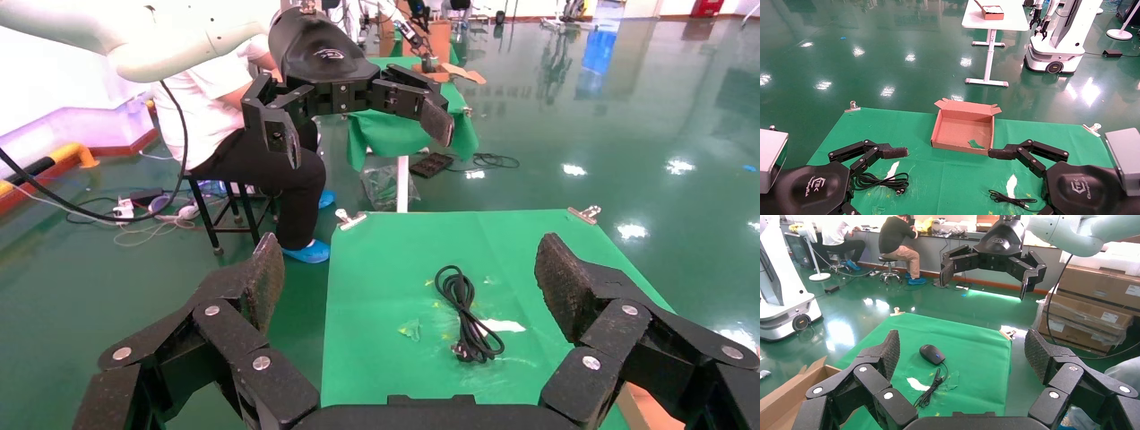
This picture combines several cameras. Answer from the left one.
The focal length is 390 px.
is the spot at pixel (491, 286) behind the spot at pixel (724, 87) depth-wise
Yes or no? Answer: no
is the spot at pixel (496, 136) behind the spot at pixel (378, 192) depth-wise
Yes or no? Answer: yes
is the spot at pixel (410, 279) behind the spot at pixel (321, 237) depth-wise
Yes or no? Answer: no
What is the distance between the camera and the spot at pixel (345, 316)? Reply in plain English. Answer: About 2.3ft.
